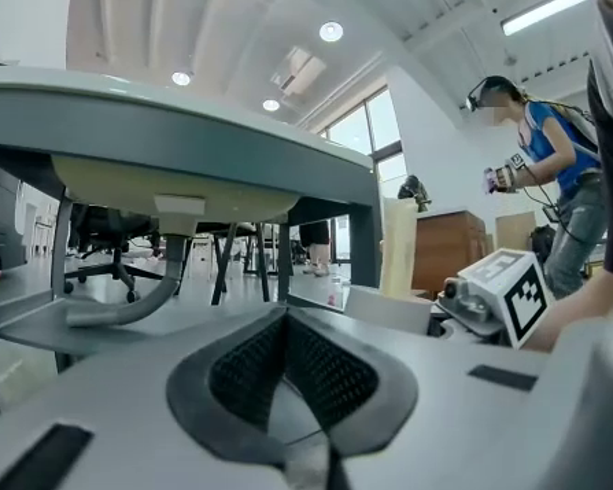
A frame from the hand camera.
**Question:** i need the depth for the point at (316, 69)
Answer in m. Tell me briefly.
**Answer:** It's 4.17 m away.

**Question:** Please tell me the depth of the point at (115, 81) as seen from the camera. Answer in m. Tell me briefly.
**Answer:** About 0.13 m.

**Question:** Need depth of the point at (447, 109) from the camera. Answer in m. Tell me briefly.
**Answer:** Its depth is about 2.35 m.

